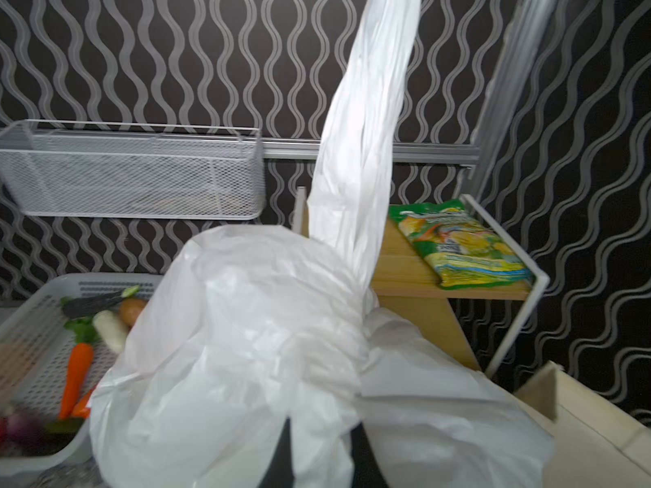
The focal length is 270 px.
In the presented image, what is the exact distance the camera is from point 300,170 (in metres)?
0.58

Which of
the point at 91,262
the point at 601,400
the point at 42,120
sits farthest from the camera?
the point at 91,262

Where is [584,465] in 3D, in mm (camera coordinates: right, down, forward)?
(244, 195, 265)

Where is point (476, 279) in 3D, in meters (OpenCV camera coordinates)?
(0.173, 0.038, 0.317)

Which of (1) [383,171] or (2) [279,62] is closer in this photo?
(1) [383,171]

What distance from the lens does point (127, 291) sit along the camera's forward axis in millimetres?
608

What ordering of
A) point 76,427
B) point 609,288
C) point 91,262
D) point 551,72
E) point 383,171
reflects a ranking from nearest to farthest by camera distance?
1. point 383,171
2. point 609,288
3. point 551,72
4. point 76,427
5. point 91,262

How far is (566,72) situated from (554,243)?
230mm

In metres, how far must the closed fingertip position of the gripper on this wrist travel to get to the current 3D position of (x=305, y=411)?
0.02

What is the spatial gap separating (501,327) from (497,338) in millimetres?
23

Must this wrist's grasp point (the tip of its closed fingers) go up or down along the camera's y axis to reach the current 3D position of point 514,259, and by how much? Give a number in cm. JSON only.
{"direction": "up", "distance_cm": 3.1}

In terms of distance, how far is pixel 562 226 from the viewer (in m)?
0.39

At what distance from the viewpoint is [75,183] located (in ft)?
1.37

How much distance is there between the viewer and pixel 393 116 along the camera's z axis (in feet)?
0.39

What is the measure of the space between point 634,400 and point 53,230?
1026mm

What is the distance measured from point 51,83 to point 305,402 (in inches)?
27.07

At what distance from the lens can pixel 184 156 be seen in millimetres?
401

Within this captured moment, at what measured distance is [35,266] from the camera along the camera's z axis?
660 millimetres

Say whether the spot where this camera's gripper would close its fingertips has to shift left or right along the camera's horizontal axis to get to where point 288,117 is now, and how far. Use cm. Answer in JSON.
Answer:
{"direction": "left", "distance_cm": 7.0}

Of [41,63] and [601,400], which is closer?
[601,400]

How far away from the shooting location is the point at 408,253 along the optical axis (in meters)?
0.37

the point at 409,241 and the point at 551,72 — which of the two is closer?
the point at 409,241

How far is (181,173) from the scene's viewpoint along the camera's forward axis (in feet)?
1.37

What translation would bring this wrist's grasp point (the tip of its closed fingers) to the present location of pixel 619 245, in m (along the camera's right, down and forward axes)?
(0.341, -0.047, 0.223)

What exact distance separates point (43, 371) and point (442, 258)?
76.7 centimetres

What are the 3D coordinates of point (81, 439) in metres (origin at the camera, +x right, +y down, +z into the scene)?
(-0.338, 0.254, 0.379)

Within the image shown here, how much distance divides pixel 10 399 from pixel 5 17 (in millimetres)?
613
